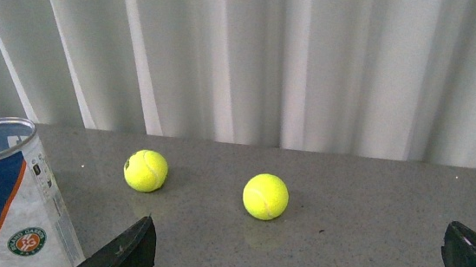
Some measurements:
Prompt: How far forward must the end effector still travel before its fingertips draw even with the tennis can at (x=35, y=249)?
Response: Roughly 15.2 centimetres ahead of the tips.

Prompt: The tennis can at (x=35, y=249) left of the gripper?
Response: Yep

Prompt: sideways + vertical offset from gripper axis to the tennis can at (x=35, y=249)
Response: The gripper should go 22.2 centimetres left and 16.7 centimetres down.

